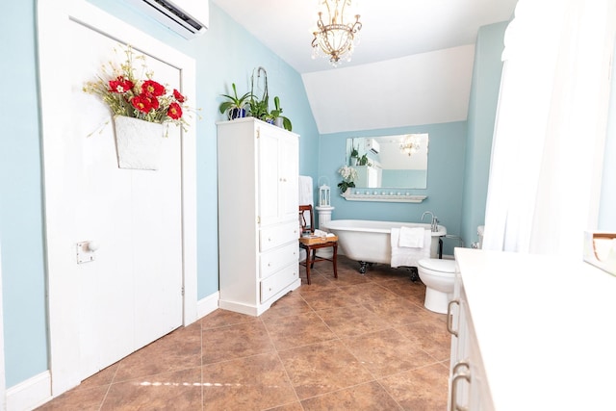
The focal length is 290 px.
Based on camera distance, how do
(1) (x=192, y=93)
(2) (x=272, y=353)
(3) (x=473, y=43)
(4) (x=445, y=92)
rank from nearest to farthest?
(2) (x=272, y=353) < (1) (x=192, y=93) < (3) (x=473, y=43) < (4) (x=445, y=92)

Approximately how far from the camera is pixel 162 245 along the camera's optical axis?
85.8 inches

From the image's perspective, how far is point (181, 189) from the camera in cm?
232

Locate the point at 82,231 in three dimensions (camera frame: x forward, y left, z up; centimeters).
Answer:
(169, 131, -15)

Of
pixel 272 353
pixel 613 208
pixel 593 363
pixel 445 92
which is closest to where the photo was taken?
pixel 593 363

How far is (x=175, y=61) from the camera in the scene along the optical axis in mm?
2199

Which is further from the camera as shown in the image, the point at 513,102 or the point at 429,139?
the point at 429,139

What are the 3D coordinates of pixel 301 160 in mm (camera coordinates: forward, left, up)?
(4305, 92, 665)

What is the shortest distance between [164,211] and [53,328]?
0.92m

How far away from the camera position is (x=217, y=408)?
4.90ft

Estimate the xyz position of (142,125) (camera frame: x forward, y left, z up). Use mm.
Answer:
(1898, 1070, 518)

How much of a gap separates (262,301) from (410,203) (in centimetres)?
286

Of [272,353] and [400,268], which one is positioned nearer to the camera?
[272,353]

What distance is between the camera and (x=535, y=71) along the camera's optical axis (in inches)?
62.2

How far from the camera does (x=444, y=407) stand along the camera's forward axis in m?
1.49

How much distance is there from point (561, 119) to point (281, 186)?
7.04 ft

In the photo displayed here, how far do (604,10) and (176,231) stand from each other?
2.63 meters

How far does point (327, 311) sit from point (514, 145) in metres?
1.93

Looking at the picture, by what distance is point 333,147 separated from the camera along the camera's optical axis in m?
4.91

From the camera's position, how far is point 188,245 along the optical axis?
7.80ft

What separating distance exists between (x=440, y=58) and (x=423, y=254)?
2380mm

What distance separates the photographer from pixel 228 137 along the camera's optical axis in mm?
2629

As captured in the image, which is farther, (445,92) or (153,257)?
(445,92)
